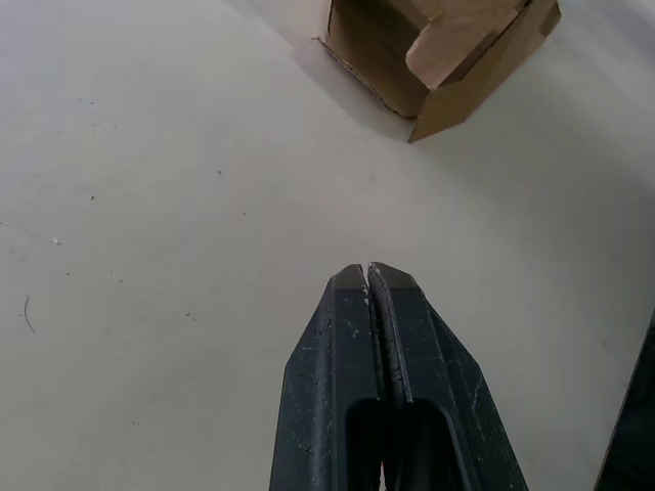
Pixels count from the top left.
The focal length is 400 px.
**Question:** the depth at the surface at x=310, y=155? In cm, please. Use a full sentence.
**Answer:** The surface at x=310, y=155 has a depth from the camera of 16.3 cm.

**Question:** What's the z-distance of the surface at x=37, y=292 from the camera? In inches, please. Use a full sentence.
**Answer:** Along the camera's viewing axis, the surface at x=37, y=292 is 4.5 in out.

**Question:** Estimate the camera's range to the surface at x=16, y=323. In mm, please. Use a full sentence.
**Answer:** Measured from the camera, the surface at x=16, y=323 is 109 mm away.

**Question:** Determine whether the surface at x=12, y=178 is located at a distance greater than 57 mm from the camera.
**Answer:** Yes.

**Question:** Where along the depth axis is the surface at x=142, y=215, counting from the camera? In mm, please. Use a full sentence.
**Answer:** The z-distance from the camera to the surface at x=142, y=215 is 131 mm.

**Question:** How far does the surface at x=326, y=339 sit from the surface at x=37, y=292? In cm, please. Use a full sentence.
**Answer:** The direct distance between the surface at x=37, y=292 and the surface at x=326, y=339 works out to 9.3 cm.

